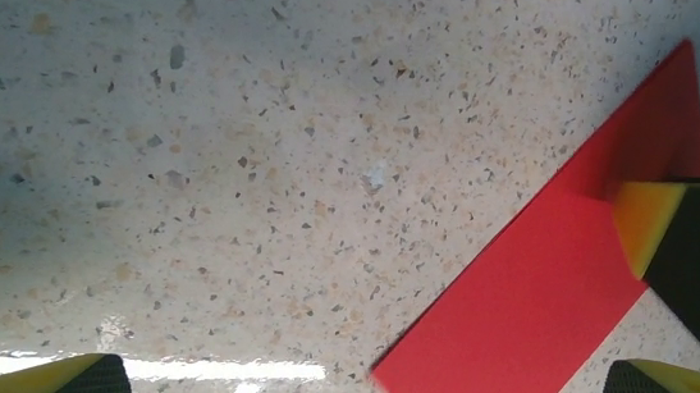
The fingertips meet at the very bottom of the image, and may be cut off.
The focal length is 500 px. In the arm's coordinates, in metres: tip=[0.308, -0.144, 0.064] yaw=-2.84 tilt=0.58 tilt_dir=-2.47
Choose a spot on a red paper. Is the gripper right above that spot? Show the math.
Red paper: pixel (527, 312)
Spot straight below the gripper: (263, 276)
Offset right in the picture ≈ 0.109 m
Offset up in the picture ≈ -0.041 m
Picture right, in the arm's axes = (cos(yaw), sin(yaw)) = (cos(-2.84), sin(-2.84)) = (-0.955, -0.297)
Picture up, in the arm's axes = (-sin(yaw), cos(yaw)) = (0.297, -0.955)
Move = offset right × picture right + offset up × picture up = 0.109 × (-0.955, -0.297) + (-0.041) × (0.297, -0.955) = (-0.116, 0.007) m
Target = tip + move = (0.308, -0.144) + (-0.116, 0.007) = (0.192, -0.137) m
Distance to move = √((-0.116)² + 0.007²) = 0.116 m
Lined up (within 0.02 m)? 0.116 ≥ 0.02, so no
